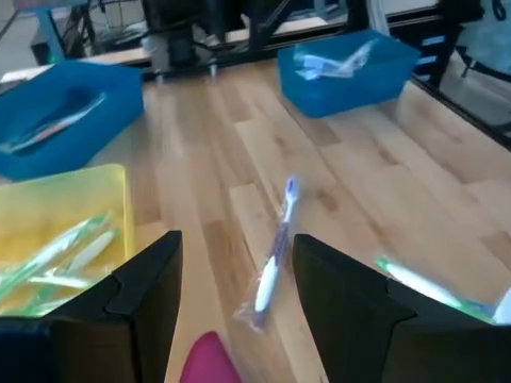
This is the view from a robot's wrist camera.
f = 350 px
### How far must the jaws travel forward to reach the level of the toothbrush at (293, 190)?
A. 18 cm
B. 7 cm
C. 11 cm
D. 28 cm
D

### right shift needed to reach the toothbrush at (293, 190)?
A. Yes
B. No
A

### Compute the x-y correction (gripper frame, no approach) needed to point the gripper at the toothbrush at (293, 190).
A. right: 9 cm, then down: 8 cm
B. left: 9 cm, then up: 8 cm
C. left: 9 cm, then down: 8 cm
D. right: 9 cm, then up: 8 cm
A

